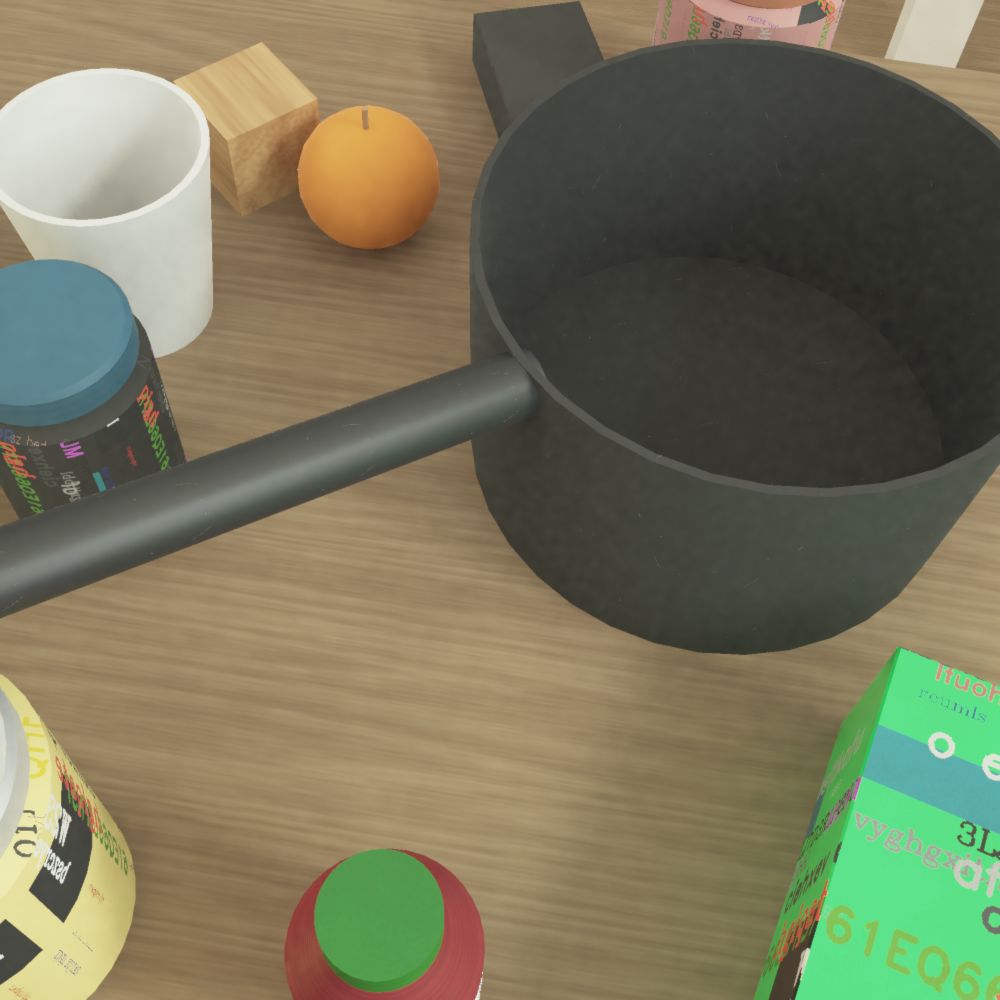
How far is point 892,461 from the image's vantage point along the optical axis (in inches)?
19.85

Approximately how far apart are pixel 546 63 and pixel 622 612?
0.28 metres

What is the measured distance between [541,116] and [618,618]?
18.2cm

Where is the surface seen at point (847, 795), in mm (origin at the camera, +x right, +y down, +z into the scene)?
(104, 88, 375)

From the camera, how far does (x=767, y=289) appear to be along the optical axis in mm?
549

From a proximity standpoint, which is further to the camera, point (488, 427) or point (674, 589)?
point (674, 589)

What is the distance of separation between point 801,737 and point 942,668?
7.3 centimetres

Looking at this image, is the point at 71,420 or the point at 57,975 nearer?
the point at 57,975

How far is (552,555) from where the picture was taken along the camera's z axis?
45.2 centimetres

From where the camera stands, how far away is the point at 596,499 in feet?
1.31

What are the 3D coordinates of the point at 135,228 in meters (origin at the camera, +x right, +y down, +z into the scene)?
(-0.129, -0.096, 0.445)

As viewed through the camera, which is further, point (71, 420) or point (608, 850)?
point (608, 850)

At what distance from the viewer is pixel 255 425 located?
505 mm

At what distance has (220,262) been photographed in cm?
55.0

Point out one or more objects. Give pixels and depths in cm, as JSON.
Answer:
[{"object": "cup", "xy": [111, 171], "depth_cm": 51.0}, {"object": "pot", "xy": [691, 327], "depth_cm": 53.6}]

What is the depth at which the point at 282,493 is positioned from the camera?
1.130 feet

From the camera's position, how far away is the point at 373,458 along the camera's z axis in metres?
0.36

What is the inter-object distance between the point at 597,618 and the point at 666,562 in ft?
0.21
